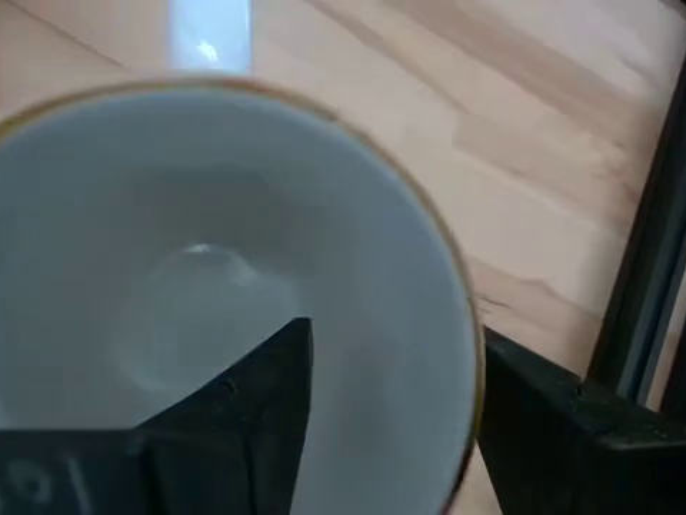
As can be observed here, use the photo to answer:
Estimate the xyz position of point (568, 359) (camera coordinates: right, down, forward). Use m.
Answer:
(0.114, 0.052, 0.234)

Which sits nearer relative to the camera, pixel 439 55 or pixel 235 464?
pixel 235 464

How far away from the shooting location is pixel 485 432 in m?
0.088

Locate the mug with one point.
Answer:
(166, 286)

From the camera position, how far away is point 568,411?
0.063 meters

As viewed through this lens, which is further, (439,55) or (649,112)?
(649,112)

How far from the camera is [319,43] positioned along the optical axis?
0.649ft

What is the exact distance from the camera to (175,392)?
14.4 cm

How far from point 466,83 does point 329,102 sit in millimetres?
69

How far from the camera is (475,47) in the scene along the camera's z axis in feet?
0.722

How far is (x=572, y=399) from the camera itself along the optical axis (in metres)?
0.066

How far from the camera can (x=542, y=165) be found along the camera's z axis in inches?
9.09

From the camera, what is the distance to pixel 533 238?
0.228 m

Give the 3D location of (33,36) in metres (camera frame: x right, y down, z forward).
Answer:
(-0.111, -0.079, 0.165)

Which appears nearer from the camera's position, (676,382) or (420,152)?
(420,152)

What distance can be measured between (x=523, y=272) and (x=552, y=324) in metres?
0.031

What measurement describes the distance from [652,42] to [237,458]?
303 mm
